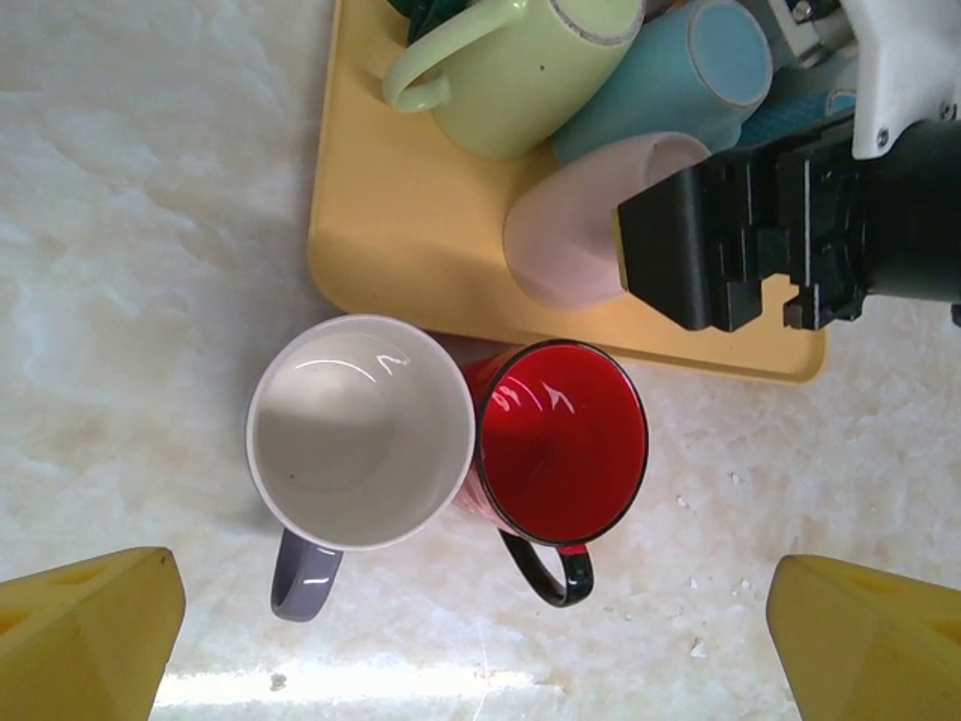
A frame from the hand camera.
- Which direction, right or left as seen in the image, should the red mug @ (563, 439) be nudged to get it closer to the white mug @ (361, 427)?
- left
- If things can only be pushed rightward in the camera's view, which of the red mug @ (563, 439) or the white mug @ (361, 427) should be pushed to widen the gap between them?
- the red mug
